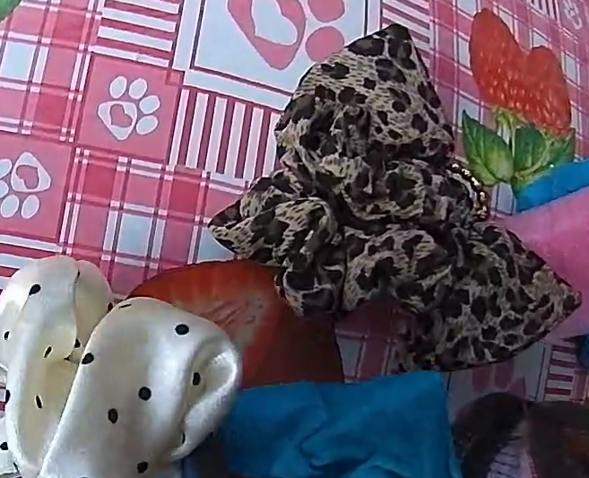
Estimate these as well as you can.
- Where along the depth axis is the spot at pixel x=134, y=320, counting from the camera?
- about 9.6 cm
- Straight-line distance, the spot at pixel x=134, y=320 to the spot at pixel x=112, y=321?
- about 0.4 cm
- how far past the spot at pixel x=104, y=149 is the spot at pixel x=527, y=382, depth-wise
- about 7.7 cm
